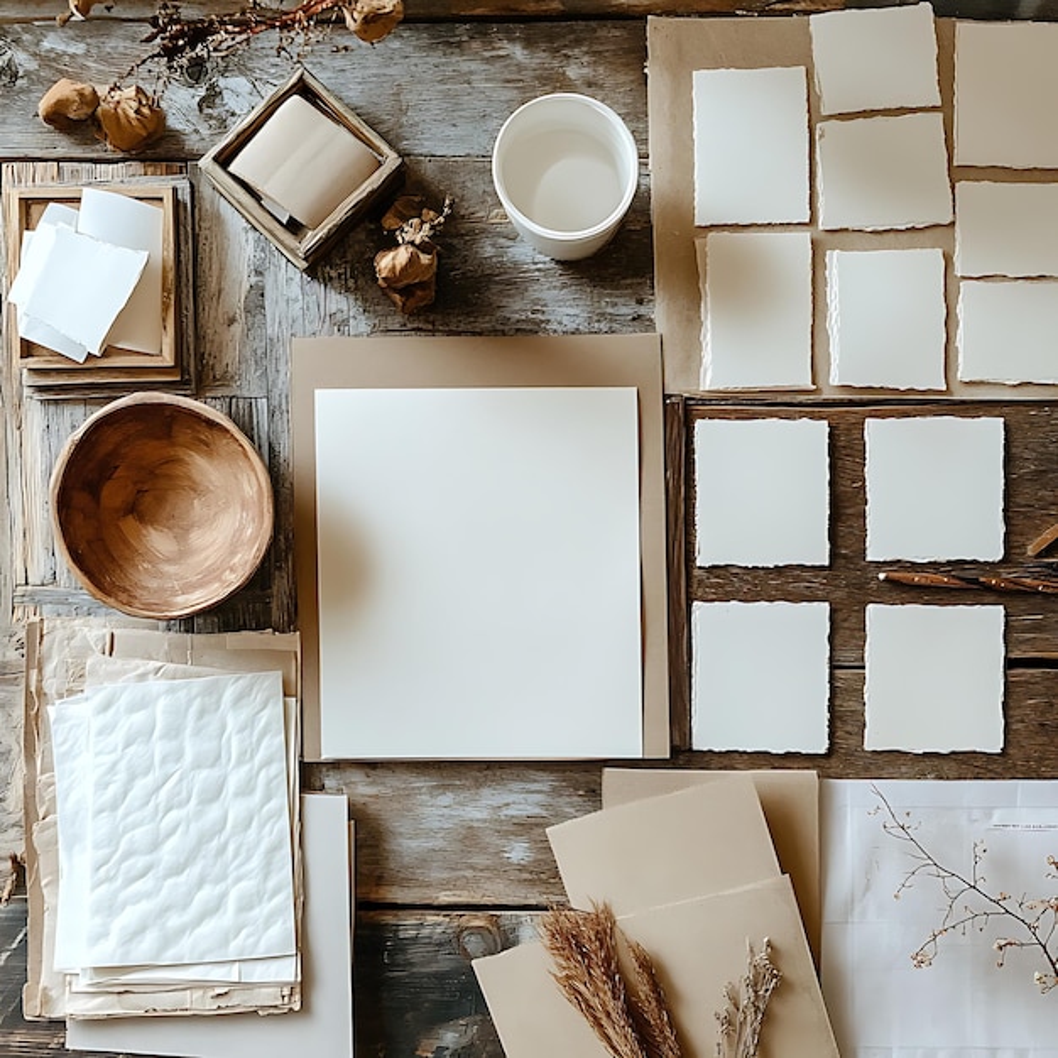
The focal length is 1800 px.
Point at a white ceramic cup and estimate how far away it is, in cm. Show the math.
Position in the image: (565, 173)
Edge pixels: (556, 93), (575, 259)
Span in the image = √((575 - 556)² + (259 - 93)²) = 167 px
Actual span ≈ 9.8 cm
Distance from the camera = focal length × actual span / span in the image = 1800 × 9.8 / 167 = 105.6 cm
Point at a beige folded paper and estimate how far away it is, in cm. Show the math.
Position in the image: (666, 847)
Edge pixels: (558, 867), (766, 828)
Span in the image = √((766 - 558)² + (867 - 828)²) = 212 px
Actual span ≈ 12.4 cm
Distance from the camera = focal length × actual span / span in the image = 1800 × 12.4 / 212 = 105.3 cm
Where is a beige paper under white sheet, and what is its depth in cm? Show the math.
Position in the image: (66, 680)
Edge pixels: (100, 1014), (134, 629)
Span in the image = √((134 - 100)² + (1014 - 629)²) = 386 px
Actual span ≈ 23.1 cm
Distance from the camera = focal length × actual span / span in the image = 1800 × 23.1 / 386 = 107.7 cm
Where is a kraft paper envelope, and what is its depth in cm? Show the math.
Position in the image: (463, 376)
Edge pixels: (291, 389), (663, 521)
Span in the image = √((663 - 291)² + (521 - 389)²) = 395 px
Actual span ≈ 23.5 cm
Distance from the camera = focal length × actual span / span in the image = 1800 × 23.5 / 395 = 107.1 cm
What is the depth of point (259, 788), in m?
1.061
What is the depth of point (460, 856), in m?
1.075
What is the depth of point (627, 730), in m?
1.064
